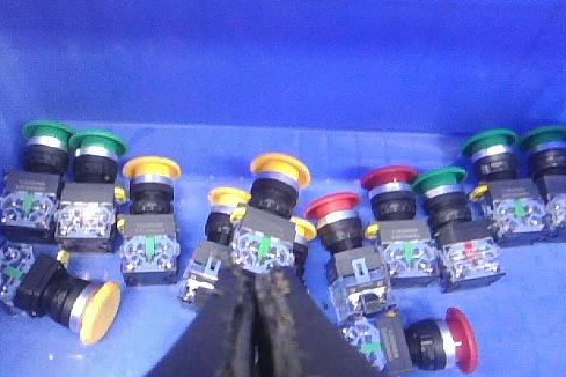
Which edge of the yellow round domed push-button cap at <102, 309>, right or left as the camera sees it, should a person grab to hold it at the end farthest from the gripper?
Left.
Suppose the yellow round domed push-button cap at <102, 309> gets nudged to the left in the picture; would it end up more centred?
No.
